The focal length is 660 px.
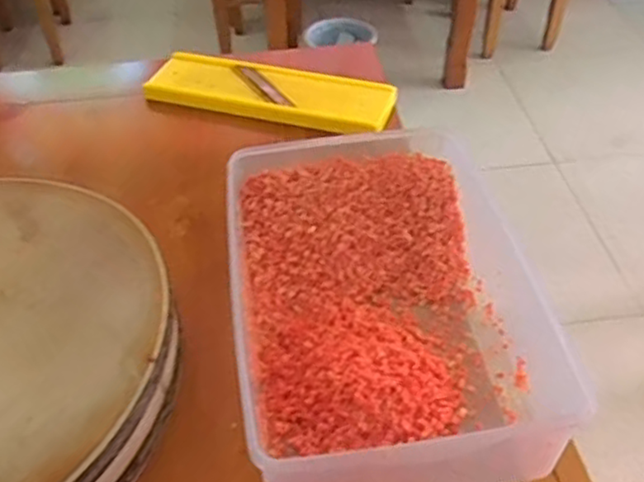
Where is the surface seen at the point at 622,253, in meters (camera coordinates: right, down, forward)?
(0.811, 0.034, 1.767)

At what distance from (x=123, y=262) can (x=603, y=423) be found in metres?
1.124

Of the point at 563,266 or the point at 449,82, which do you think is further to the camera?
the point at 449,82

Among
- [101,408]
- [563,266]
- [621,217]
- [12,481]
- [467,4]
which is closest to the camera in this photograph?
[12,481]

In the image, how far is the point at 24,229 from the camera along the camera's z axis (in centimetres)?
64.7

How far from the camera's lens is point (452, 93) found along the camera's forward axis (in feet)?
7.523

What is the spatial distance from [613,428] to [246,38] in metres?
2.037

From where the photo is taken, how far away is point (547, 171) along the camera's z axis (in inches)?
76.98

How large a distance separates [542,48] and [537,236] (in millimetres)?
1067

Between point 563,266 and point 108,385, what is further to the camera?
point 563,266

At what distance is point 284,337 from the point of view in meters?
0.624

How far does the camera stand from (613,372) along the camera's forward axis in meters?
1.429

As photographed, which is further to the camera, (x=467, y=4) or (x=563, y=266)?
(x=467, y=4)

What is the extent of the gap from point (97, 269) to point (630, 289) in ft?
4.916

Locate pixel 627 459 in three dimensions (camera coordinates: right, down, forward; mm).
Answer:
(609, 434, 1305)

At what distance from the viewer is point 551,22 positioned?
2.459 metres

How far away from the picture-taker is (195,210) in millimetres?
761

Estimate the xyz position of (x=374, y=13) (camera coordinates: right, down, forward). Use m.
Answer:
(0.213, -0.924, 2.663)

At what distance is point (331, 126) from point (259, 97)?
11.5 cm

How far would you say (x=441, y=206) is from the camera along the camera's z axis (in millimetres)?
677

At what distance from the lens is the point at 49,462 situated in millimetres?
464

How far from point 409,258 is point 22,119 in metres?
0.600

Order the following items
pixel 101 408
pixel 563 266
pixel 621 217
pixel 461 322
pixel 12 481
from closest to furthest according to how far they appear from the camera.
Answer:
1. pixel 12 481
2. pixel 101 408
3. pixel 461 322
4. pixel 563 266
5. pixel 621 217
